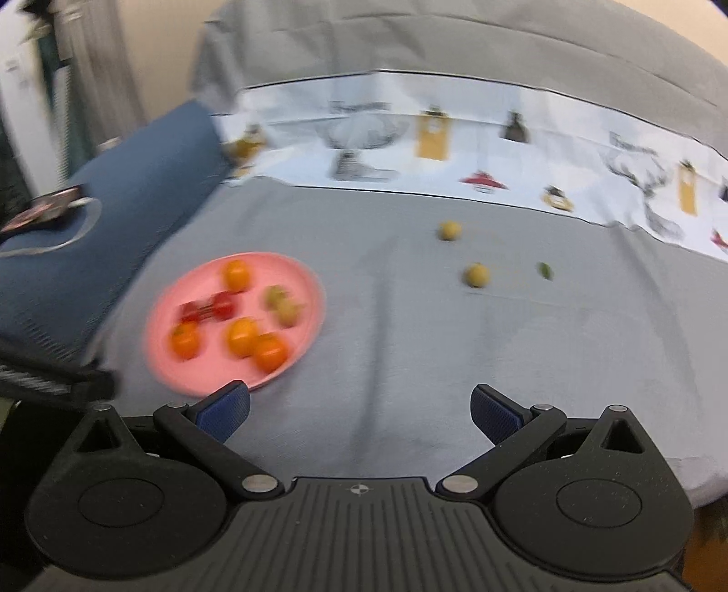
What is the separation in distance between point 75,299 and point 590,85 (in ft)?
3.124

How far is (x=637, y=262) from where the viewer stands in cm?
39.4

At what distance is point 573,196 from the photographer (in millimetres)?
520

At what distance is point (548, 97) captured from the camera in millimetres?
522

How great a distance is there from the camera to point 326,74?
1.879 feet

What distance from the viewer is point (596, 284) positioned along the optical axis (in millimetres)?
377

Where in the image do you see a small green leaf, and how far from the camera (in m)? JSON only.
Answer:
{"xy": [544, 270], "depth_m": 0.401}

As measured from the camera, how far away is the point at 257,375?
31.3cm

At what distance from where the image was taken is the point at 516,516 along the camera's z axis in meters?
0.045

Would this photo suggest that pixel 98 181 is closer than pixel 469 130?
Yes

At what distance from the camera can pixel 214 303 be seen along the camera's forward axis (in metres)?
0.355

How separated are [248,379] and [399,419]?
147 millimetres

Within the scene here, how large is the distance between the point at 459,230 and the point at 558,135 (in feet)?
1.225

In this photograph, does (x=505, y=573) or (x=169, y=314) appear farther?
(x=169, y=314)

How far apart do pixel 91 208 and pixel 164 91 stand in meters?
0.794

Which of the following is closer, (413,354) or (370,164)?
(413,354)

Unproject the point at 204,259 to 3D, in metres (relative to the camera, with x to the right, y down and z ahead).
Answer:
(-0.219, -0.064, 0.436)

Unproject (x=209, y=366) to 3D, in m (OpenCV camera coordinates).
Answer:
(-0.157, 0.063, 0.322)
